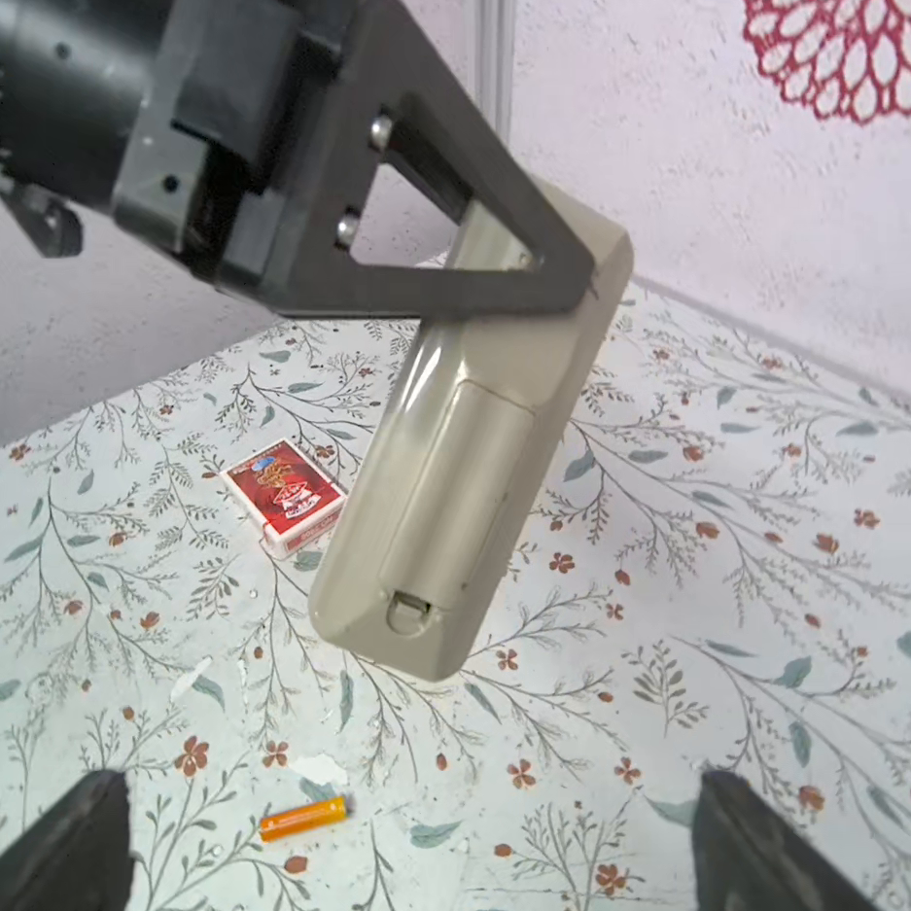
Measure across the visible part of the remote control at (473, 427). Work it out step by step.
Actual size ≈ 4.9 cm
Opposite edges: (389, 391), (551, 461)
Size in pixels = √((551 − 389)² + (461 − 391)²) = 176 px
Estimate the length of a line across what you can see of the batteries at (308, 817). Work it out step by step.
Actual size ≈ 4.7 cm
Opposite edges: (258, 832), (350, 806)
Size in pixels = √((350 − 258)² + (832 − 806)²) = 96 px
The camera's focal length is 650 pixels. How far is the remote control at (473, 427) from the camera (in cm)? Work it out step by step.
Distance = focal length × actual size / size in pixels = 650 × 4.9 / 176 = 18.1 cm
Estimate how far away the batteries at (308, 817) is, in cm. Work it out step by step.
Distance = focal length × actual size / size in pixels = 650 × 4.7 / 96 = 31.8 cm
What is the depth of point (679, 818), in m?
0.321
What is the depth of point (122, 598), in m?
0.441
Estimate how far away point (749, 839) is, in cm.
7.9
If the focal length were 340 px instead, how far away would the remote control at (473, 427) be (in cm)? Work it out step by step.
Distance = focal length × actual size / size in pixels = 340 × 4.9 / 176 = 9.5 cm
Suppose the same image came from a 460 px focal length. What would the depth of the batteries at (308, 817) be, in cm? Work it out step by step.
Distance = focal length × actual size / size in pixels = 460 × 4.7 / 96 = 22.5 cm
